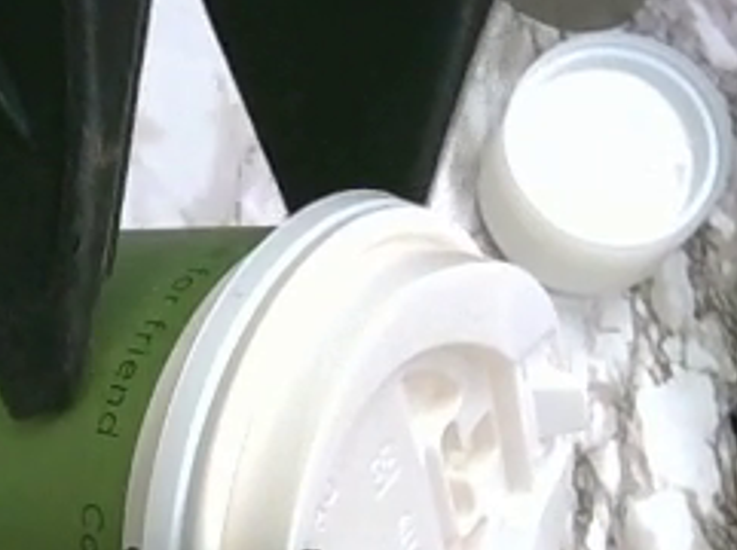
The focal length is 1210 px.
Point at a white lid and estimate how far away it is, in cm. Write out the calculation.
Location: (603, 175)
Edge pixels: (508, 106), (702, 222)
Span in the image = √((702 - 508)² + (222 - 106)²) = 226 px
True span ≈ 9.1 cm
Distance from the camera = focal length · true span / span in the image = 1210 · 9.1 / 226 = 48.7 cm
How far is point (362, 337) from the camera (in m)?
0.15
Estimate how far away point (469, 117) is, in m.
0.54
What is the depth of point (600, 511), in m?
0.50
